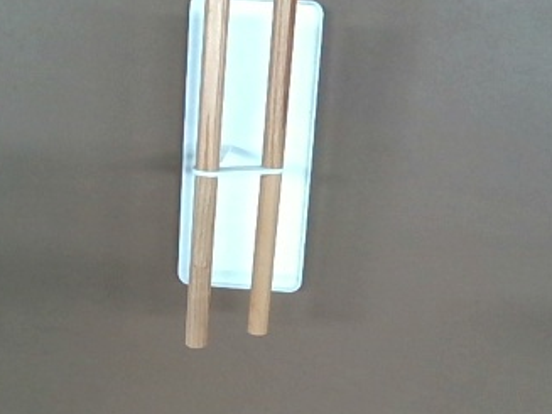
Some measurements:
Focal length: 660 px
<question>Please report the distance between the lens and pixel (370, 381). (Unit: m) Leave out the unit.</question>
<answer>0.584</answer>
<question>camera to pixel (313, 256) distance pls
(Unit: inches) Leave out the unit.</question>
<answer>22.1</answer>
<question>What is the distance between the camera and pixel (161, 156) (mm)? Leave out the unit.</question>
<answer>546</answer>
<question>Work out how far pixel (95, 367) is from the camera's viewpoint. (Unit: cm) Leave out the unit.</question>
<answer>58.4</answer>
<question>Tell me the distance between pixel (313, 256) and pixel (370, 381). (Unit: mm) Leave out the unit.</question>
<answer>127</answer>
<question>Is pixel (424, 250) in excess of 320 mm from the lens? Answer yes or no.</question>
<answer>yes</answer>
